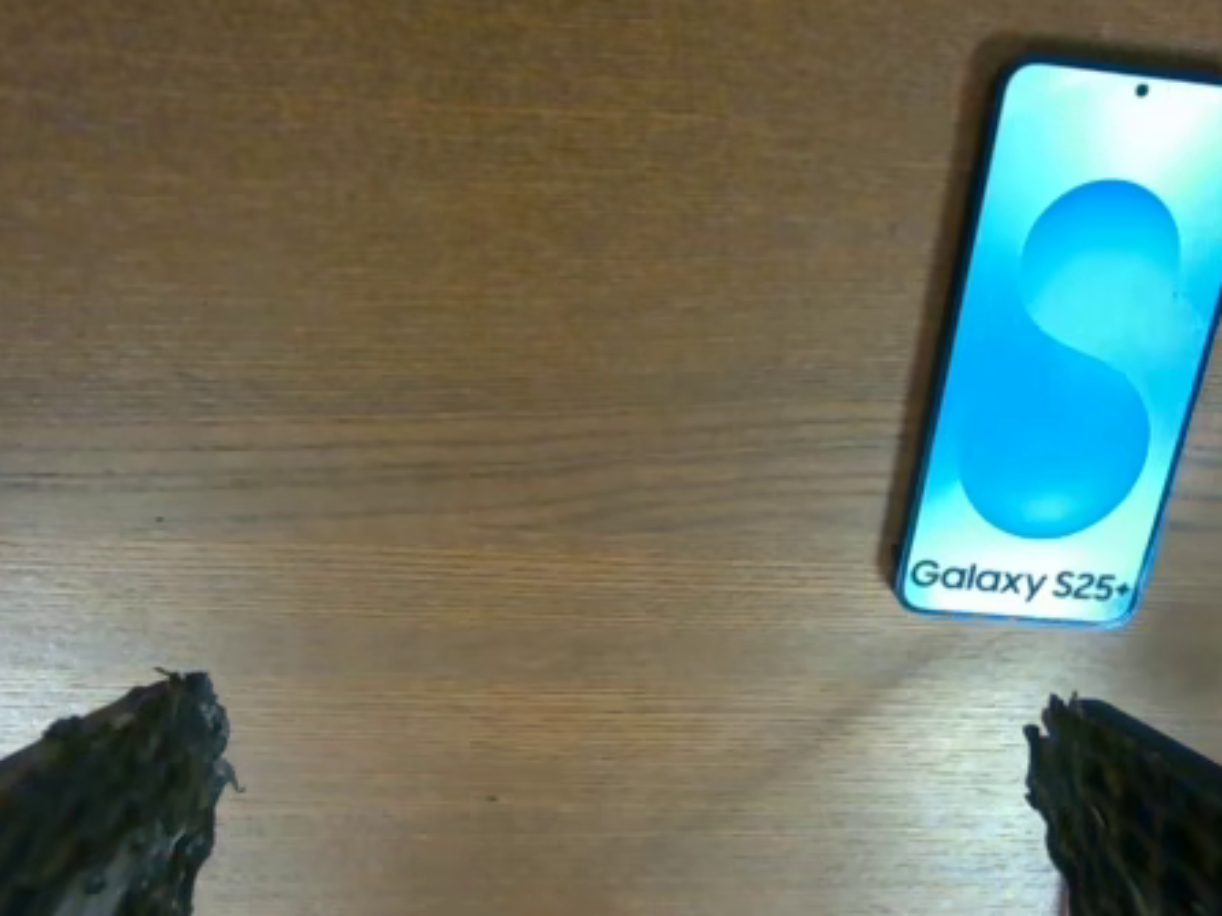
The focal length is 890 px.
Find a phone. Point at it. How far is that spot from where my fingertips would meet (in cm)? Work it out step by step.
Where the fingertips would meet: pixel (636, 739), depth: about 9.5 cm
Phone: pixel (1127, 149), depth: about 23.2 cm
Ahead = object depth - fingertip depth = 23.2 - 9.5 = 13.7 cm
Right of the fingertips: about 12.8 cm
Down from the fingertips: about -10.6 cm
Straight-line distance = sqrt(ahead^2 + right^2 + down^2) = sqrt(13.7^2 + 12.8^2 + (-10.6)^2) = 21.5 cm
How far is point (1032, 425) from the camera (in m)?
0.252
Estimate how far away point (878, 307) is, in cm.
24.9
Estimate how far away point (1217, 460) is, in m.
0.268
